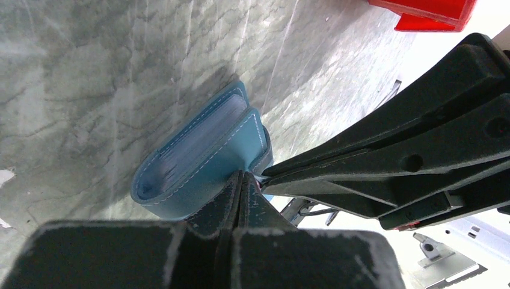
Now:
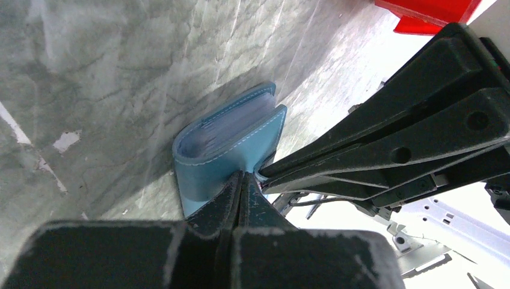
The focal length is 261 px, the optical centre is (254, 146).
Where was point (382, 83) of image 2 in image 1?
[398, 82]
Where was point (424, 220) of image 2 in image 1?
[447, 232]
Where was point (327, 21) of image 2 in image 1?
[311, 26]
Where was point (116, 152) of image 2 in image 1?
[66, 183]
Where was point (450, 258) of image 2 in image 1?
[485, 268]
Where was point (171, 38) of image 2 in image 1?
[109, 65]
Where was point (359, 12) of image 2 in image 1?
[352, 13]
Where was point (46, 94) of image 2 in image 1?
out of view
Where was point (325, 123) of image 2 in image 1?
[329, 130]
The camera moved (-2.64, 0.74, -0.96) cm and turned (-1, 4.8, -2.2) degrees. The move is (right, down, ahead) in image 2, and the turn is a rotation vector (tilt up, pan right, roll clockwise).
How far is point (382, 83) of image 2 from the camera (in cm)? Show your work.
Match in image 1: (398, 82)
Lens distortion: small
With the camera's turn undone = (398, 82) rotated by (1, -4.8, 2.2) degrees = (374, 85)
Parallax in x = 374 - 382 = -8 px, too small to triangulate
Depth by eye ~ 61.5 cm
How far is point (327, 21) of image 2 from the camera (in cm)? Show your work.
Match in image 1: (311, 26)
Lens distortion: small
With the camera's turn undone = (311, 26) rotated by (1, -4.8, 2.2) degrees = (293, 24)
Parallax in x = 293 - 327 = -34 px
Pixels from centre = 293 - 254 = 39 px
Depth = (focal length * move right - pixels from centre * move ahead) / parallax = (261 * (-2.64) - 39 * (-0.96)) / (-34) = (-689.04 - (-37.44)) / (-34) = -651.6 / (-34) = 19.2 cm
